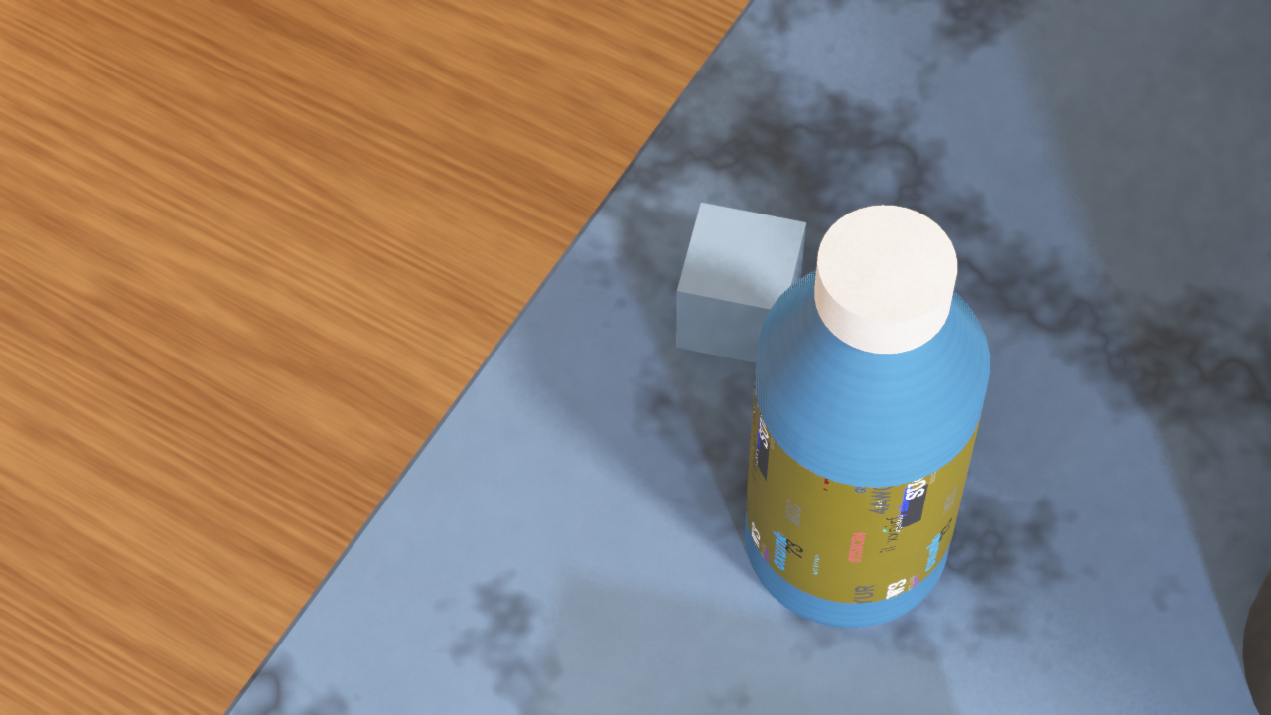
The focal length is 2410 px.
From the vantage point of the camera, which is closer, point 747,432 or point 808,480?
point 808,480

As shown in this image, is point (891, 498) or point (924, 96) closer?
point (891, 498)

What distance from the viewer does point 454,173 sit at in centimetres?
156.9

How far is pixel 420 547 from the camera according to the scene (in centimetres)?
63.1

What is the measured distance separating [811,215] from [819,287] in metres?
0.16

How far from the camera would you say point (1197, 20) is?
717mm

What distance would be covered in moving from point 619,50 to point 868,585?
1058mm

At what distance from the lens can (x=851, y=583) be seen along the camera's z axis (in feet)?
1.95

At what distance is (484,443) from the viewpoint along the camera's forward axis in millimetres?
647

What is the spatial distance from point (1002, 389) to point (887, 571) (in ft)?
0.28

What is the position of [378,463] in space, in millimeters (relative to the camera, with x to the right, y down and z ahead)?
(-155, 64, 1460)

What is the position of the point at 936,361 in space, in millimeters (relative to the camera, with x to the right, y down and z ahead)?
(66, 1, 532)

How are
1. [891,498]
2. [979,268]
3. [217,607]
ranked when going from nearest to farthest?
[891,498], [979,268], [217,607]

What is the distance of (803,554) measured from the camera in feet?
1.94

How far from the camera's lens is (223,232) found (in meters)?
1.55

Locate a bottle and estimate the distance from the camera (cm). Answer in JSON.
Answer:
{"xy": [864, 422], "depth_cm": 53.5}

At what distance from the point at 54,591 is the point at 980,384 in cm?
97.7

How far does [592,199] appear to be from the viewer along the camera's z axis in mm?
1557
